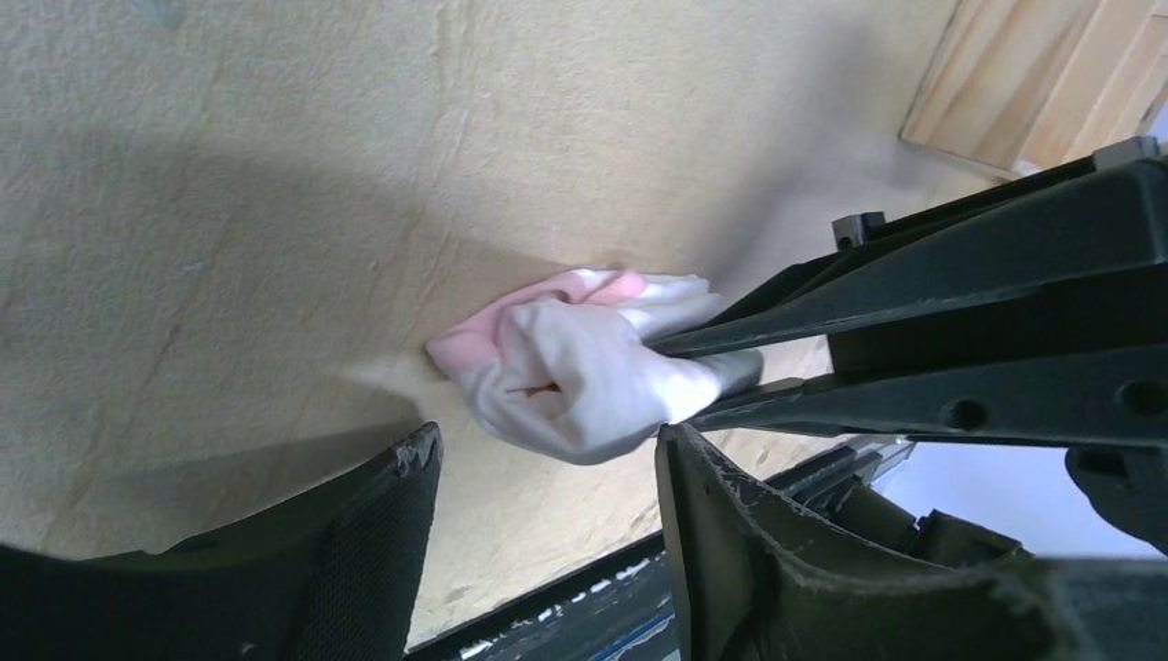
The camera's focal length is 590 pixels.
- What's the minimum gripper opening that fits around the fabric at pixel x=573, y=393 (centimetres)? Leave out the unit.
= 4.9
- Depth to the fabric at pixel x=573, y=393, please. I need it in centimetres. Leave out the unit.
= 13.7
